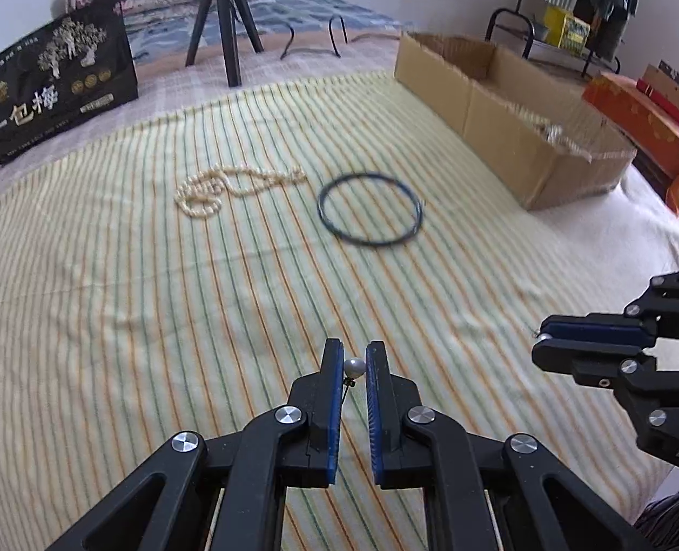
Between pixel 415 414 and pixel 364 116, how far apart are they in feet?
0.923

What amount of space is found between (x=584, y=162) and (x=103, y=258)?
348 millimetres

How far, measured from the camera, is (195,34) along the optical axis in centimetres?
34.7

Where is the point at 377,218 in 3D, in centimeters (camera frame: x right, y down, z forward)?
(2.5, -3.7, 21.2)

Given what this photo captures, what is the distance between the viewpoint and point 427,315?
6.85 inches

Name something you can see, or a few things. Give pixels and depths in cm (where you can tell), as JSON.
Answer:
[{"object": "small tripod", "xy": [226, 22], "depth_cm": 30.0}, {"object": "dark bangle", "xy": [369, 217]}, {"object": "black printed bag", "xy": [53, 82]}, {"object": "pearl necklace", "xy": [237, 184]}, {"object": "striped bedspread", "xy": [134, 303], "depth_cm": 16.4}, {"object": "pearl stud earring", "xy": [353, 368], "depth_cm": 12.7}]

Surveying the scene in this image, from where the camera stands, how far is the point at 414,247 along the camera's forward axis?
7.89 inches

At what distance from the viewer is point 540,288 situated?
18.9 centimetres

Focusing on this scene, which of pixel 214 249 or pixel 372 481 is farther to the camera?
pixel 214 249

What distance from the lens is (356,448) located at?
0.438ft

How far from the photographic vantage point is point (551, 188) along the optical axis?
0.214m

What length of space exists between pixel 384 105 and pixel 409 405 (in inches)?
12.02

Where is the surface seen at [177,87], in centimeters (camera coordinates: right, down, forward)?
(-20.6, -23.4, 33.4)

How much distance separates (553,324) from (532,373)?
0.039 metres

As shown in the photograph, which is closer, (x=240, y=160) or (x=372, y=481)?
(x=372, y=481)

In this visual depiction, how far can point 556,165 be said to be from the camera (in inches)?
7.57

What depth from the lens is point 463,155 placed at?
265 mm

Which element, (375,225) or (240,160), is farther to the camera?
(240,160)
